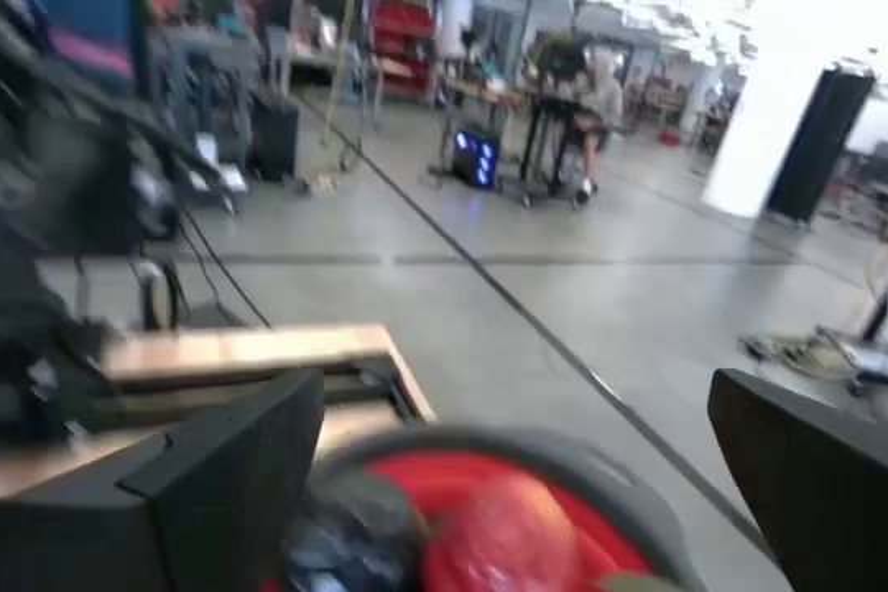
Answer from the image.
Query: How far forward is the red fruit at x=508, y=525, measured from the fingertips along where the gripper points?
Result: I'd say 58 millimeters.
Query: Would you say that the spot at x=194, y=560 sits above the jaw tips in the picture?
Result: No.
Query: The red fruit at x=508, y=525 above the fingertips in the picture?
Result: No.
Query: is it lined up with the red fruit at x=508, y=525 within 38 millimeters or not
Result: No
